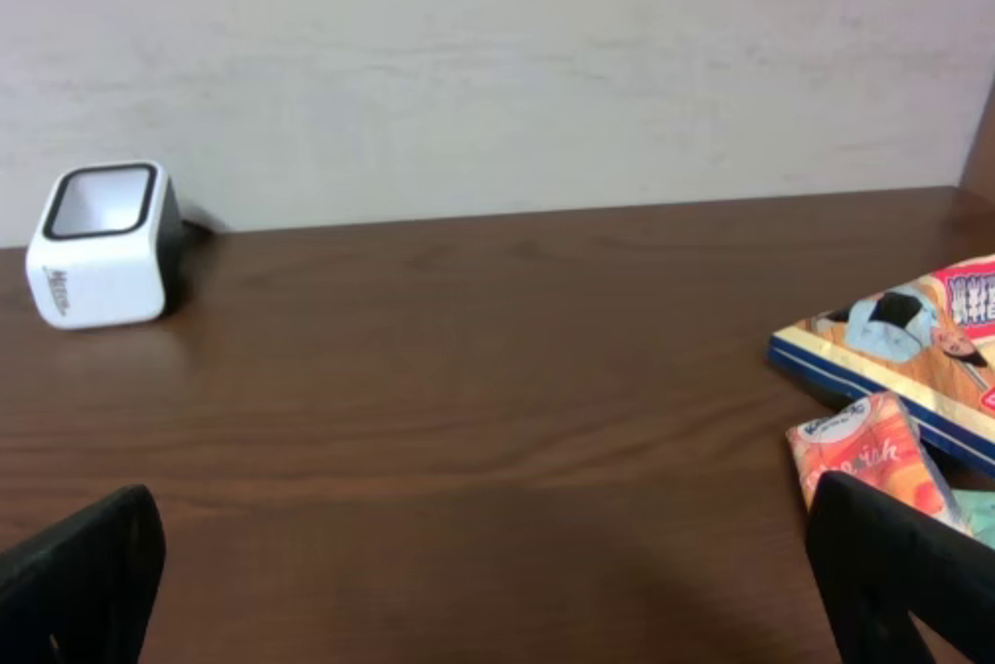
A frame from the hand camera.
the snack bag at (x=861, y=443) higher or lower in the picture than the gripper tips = higher
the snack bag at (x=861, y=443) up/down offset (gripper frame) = 11.2 centimeters down
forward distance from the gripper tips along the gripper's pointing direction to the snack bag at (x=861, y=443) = 17.5 centimeters
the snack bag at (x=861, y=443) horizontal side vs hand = right
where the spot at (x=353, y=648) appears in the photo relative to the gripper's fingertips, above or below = below
